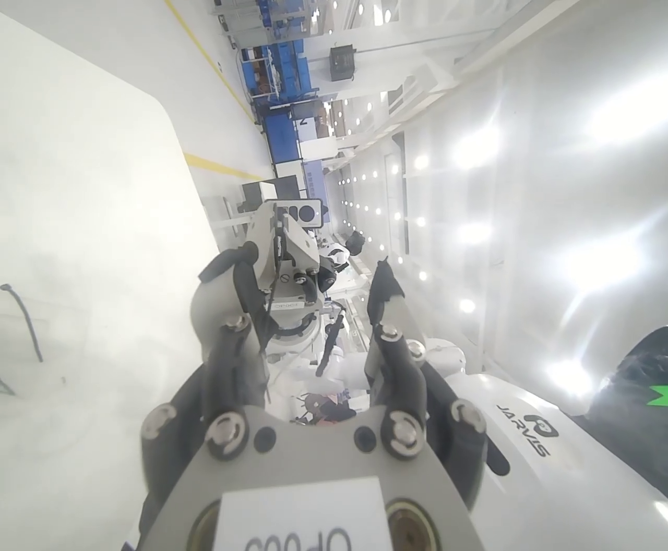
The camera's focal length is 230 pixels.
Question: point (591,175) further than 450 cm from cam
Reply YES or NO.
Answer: NO

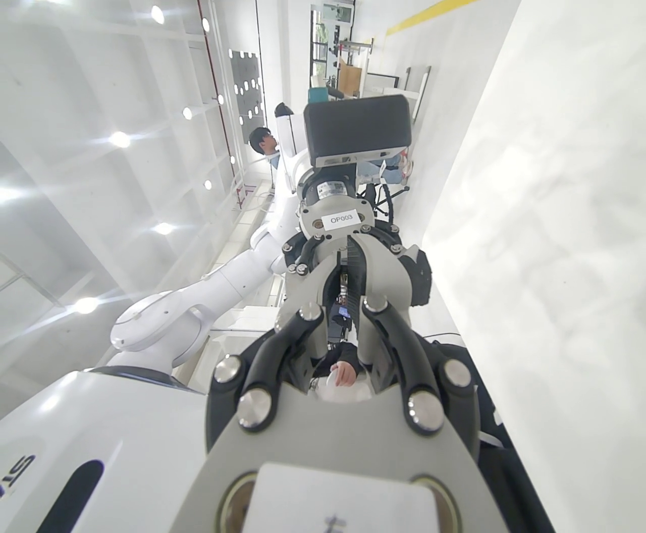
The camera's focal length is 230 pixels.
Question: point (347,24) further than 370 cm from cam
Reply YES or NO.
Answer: YES

